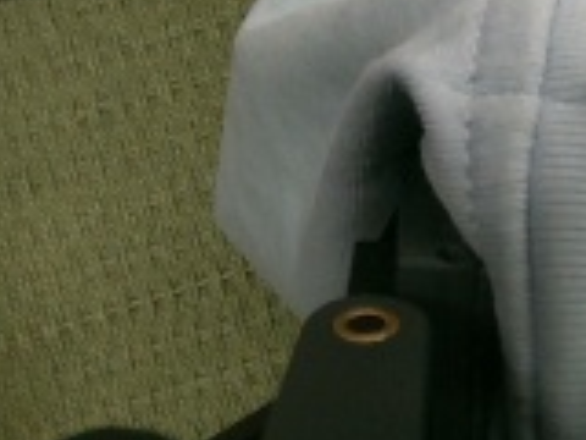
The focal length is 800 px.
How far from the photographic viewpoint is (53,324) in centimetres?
42.7

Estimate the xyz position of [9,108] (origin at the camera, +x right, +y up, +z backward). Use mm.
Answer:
(-144, 59, -432)

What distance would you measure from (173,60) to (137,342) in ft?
0.474

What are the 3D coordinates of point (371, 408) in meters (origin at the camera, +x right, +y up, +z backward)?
(0.007, -0.015, -0.065)

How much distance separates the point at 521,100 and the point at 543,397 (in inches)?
1.12

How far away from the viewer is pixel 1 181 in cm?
43.2

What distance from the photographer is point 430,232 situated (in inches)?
3.49

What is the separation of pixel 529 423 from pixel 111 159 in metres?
0.370

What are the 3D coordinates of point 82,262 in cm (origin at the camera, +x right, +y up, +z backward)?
(-10.4, -2.0, -42.6)

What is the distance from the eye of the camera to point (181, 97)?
420mm

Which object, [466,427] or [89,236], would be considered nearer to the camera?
[466,427]

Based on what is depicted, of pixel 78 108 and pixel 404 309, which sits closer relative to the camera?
pixel 404 309

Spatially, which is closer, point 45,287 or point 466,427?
point 466,427

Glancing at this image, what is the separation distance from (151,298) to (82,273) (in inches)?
1.49

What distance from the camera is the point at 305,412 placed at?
6.6 centimetres

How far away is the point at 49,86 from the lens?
429mm

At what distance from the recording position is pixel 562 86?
0.073m

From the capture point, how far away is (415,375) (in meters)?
0.069

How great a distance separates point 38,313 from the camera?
428 mm

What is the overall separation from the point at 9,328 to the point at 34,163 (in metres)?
0.084
